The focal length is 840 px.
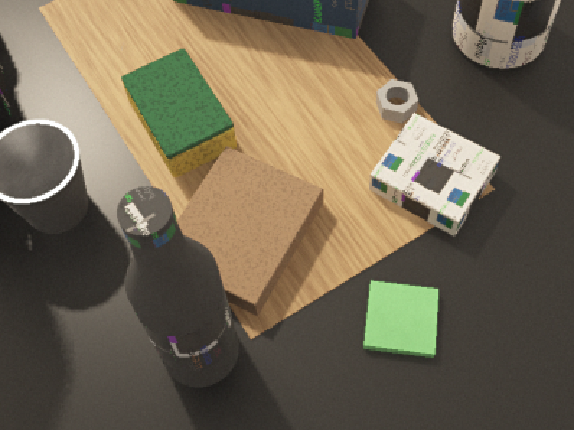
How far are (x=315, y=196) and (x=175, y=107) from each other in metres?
0.144

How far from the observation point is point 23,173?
0.702m

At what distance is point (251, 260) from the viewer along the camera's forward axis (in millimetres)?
661

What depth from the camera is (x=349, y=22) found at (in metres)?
0.770

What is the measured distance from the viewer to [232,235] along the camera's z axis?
26.45 inches

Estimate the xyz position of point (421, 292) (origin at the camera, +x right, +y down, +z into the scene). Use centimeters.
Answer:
(10.5, 6.0, 66.2)

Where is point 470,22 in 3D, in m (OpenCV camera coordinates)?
(0.160, -0.168, 0.731)

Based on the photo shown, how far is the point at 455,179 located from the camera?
68.5 centimetres

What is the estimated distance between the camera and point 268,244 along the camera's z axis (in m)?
0.667

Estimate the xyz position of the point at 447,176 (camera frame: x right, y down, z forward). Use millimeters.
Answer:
(130, -31, 686)

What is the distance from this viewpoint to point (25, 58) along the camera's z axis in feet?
2.615

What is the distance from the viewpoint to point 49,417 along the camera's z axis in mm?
637

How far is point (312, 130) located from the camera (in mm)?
744
